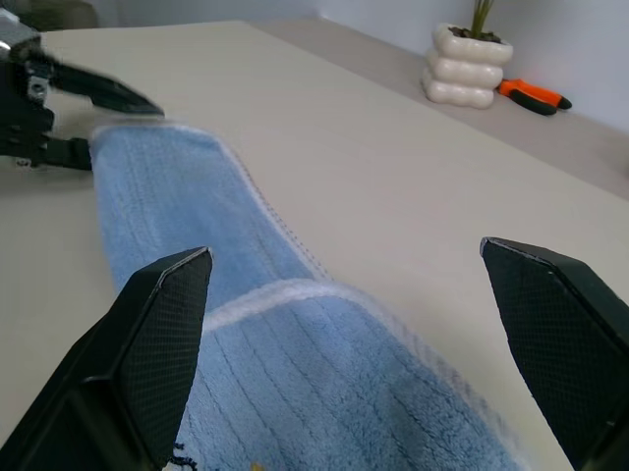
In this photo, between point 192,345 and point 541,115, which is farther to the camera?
point 541,115

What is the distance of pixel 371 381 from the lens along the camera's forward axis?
164mm

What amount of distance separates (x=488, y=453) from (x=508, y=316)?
80mm

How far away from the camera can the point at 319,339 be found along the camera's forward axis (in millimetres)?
180

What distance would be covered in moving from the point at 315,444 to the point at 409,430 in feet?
0.118

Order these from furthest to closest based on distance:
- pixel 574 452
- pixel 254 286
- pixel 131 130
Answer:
pixel 131 130
pixel 254 286
pixel 574 452

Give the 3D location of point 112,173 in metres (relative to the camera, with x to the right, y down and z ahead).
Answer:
(-0.140, -0.044, 0.272)

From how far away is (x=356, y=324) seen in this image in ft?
0.610

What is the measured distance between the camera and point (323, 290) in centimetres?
20.4

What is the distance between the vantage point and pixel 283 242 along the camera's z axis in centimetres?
25.3

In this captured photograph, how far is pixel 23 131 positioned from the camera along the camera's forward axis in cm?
23.8

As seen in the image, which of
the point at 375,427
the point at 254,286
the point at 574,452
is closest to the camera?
the point at 574,452

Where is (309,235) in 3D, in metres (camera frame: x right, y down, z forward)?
(-0.001, 0.001, 0.265)

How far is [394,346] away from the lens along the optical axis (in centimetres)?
17.7

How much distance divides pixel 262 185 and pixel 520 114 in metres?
0.409

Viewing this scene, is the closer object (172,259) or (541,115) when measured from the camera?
(172,259)

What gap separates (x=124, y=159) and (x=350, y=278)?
189 mm

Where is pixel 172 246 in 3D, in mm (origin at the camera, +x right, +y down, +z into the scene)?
(-81, 7, 228)

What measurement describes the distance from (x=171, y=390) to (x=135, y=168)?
246 mm

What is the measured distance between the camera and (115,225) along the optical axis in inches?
9.32

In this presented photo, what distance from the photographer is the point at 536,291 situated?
0.256 ft

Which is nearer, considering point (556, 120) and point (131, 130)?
point (131, 130)
